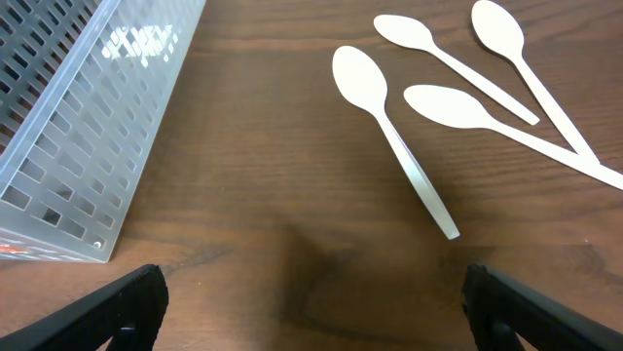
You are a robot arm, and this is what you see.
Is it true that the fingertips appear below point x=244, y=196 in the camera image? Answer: yes
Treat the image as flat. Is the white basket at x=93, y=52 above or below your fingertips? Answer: above
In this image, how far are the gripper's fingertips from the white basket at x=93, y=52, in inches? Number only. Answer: 7.1
